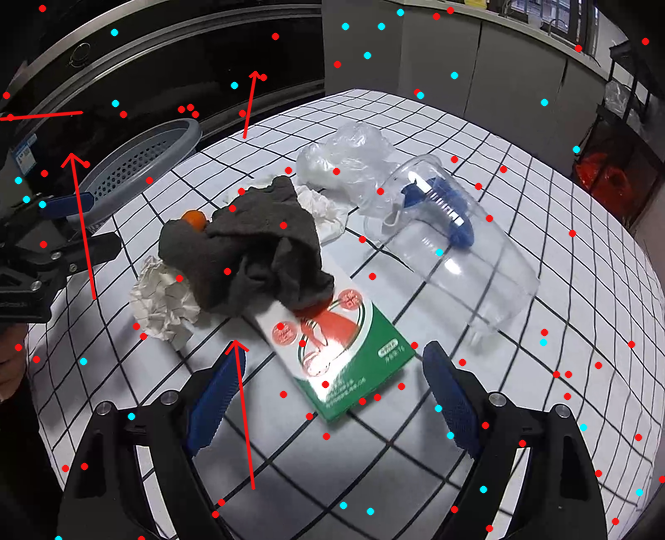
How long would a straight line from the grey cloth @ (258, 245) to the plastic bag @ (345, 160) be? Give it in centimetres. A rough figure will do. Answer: 12 cm.
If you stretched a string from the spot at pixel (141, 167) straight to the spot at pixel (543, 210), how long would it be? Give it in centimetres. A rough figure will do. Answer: 67 cm.
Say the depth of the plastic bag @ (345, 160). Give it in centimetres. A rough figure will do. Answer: 18 cm.
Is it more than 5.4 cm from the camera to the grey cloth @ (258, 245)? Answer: Yes.
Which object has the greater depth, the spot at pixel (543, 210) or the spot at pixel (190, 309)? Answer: The spot at pixel (543, 210).
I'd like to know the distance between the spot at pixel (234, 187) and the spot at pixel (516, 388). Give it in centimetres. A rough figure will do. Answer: 28 cm.
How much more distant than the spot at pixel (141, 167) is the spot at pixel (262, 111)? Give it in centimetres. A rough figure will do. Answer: 22 cm.
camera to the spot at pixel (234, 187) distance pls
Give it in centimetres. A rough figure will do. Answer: 22 cm.
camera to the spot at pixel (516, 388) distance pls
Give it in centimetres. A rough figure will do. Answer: 12 cm.
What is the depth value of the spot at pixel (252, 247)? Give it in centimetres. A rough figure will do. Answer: 11 cm.
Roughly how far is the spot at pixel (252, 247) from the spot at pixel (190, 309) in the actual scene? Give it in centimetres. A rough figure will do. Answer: 6 cm.
